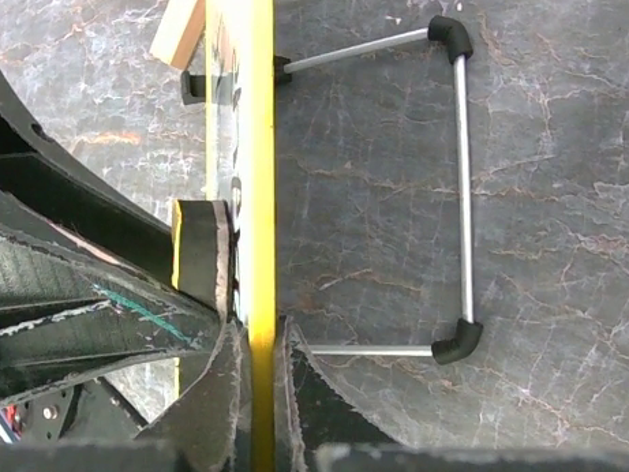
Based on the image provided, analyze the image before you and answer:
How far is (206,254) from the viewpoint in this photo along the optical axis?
0.584ft

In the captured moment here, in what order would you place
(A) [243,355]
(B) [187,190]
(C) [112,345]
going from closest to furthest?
(A) [243,355]
(C) [112,345]
(B) [187,190]

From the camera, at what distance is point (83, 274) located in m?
0.16

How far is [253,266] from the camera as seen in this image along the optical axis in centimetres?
12.6

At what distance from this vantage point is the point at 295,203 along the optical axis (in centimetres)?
32.9

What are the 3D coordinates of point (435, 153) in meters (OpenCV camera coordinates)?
(0.056, -0.038, 0.284)

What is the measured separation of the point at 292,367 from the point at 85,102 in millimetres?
407

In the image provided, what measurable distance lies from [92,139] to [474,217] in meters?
0.31

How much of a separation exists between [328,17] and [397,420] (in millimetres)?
215

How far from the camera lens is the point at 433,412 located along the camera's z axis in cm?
27.4

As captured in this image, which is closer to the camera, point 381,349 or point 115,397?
point 381,349

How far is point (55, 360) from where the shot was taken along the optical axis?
0.574 feet

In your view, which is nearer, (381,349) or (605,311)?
(605,311)

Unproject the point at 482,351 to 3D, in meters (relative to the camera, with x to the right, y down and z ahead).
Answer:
(0.074, 0.051, 0.264)

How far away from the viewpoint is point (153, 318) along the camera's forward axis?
0.17 m

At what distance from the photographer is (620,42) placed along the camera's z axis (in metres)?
0.24

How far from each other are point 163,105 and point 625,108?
0.28 metres

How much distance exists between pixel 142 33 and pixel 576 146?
30.5cm

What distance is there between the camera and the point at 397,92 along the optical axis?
11.78 inches

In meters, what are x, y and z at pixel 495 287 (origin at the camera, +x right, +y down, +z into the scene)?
(0.079, 0.023, 0.263)

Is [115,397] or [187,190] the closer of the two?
[187,190]

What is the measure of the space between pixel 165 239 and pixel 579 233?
0.16 m

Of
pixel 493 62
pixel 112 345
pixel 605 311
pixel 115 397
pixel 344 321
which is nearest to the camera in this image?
pixel 112 345
